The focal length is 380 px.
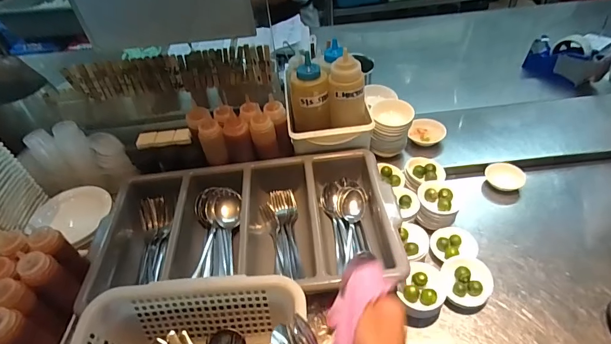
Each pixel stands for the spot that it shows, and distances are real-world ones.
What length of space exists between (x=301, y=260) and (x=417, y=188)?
0.807 ft

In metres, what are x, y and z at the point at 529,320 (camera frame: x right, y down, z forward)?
(0.337, 0.224, 0.570)

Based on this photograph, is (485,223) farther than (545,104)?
No

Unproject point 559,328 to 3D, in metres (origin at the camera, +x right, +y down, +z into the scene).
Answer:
(0.377, 0.231, 0.561)

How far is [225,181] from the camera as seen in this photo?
0.753 m

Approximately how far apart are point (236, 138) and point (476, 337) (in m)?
0.526

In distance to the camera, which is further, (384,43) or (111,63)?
(384,43)

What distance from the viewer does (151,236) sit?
2.408 ft

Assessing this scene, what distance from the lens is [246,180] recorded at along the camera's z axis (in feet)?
2.356

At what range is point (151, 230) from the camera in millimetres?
737

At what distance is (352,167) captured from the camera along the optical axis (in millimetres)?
775

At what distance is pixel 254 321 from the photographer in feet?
1.834

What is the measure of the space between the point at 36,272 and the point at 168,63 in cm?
41.3

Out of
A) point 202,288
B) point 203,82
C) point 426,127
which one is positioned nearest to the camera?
point 202,288

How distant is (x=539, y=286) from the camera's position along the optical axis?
0.608m

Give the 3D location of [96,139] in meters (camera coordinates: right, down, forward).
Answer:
(-0.427, -0.067, 0.774)

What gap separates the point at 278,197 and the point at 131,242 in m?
0.284

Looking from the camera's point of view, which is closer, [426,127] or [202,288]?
[202,288]

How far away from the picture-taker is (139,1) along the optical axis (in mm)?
727

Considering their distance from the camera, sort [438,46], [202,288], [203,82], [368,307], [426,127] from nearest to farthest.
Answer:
[368,307] < [202,288] < [203,82] < [426,127] < [438,46]

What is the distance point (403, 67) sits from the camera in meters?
2.608

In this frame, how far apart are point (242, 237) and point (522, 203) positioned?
1.757 feet

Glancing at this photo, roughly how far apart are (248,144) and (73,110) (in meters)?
0.369
